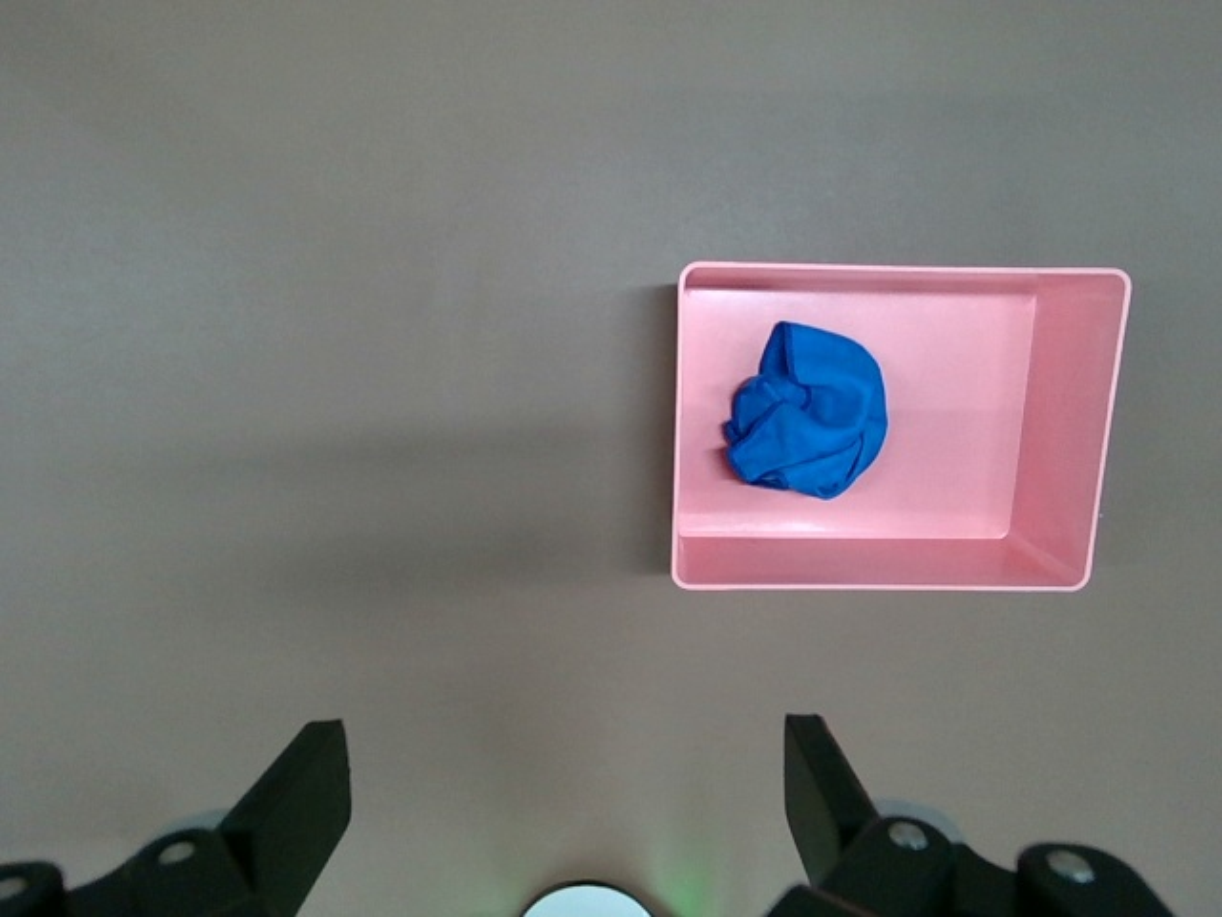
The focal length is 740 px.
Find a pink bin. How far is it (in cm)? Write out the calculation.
Pixel: (1070, 440)
Opposite edges: (677, 425), (1108, 432)
Size in the image = sqrt((1108 - 677)^2 + (432 - 425)^2) = 431 px
Physical size ≈ 32.9 cm
Distance = focal length * physical size / size in the image = 740 * 32.9 / 431 = 56.5 cm
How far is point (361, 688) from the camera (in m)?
0.69
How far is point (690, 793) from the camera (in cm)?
71.3
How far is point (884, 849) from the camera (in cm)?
10.2
